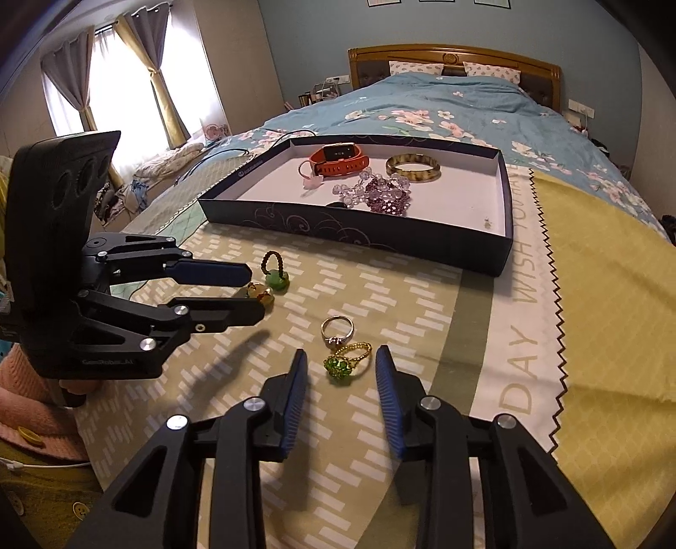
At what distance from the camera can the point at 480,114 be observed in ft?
2.606

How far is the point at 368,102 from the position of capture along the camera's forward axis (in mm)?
860

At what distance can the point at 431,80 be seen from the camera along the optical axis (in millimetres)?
1283

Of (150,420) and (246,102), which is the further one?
(246,102)

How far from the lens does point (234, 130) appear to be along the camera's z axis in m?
2.022

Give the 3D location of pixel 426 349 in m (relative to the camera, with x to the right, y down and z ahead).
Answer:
(0.045, 0.030, 0.128)

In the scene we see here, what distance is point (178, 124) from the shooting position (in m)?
1.718

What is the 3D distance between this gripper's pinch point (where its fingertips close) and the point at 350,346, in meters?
0.012

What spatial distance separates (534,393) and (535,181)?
25.3 cm

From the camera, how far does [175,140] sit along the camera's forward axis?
1798mm

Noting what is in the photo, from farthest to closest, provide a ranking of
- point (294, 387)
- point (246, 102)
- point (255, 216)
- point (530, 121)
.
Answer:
point (246, 102), point (530, 121), point (255, 216), point (294, 387)

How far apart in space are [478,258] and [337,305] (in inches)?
3.74

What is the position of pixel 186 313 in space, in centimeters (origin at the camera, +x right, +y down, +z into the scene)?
(-7.4, 1.0, 11.0)

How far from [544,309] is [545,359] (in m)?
0.037

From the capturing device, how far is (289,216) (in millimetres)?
202

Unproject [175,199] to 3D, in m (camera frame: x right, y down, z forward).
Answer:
(-0.283, -0.161, 0.363)

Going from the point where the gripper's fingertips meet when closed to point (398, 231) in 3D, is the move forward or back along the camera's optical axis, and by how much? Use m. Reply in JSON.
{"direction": "forward", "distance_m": 0.035}

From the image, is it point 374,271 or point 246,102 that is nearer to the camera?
point 374,271

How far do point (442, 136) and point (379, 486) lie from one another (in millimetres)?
664

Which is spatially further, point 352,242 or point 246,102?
point 246,102

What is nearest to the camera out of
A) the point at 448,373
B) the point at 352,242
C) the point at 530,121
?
the point at 448,373

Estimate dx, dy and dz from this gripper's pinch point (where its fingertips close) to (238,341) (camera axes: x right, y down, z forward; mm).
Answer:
(-64, -6, 23)

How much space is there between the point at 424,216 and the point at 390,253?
0.178 feet

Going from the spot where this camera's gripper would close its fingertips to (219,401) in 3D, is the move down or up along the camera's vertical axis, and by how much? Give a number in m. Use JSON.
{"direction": "down", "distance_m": 0.025}

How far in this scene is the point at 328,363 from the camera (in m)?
0.126

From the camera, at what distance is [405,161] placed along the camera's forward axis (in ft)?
0.926

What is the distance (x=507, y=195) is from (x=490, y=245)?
2.84 inches
